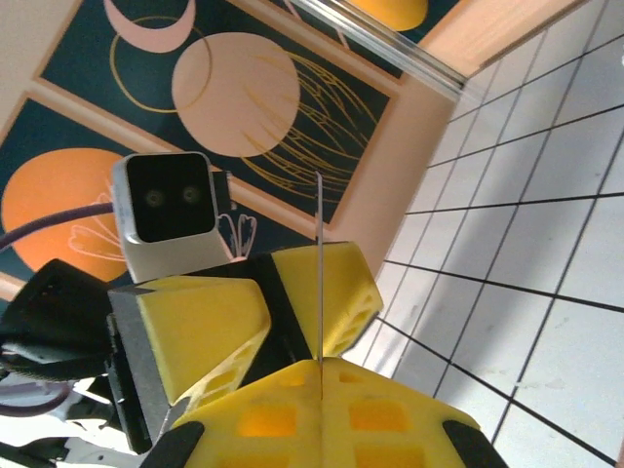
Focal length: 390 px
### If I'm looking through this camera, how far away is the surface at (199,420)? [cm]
6.3 cm.

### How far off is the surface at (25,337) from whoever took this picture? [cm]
20.6 cm.

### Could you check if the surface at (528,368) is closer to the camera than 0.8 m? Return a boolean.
True

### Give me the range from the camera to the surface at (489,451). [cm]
5.4 cm.

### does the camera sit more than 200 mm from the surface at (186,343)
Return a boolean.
False

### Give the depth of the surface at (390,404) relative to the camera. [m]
0.069 m.

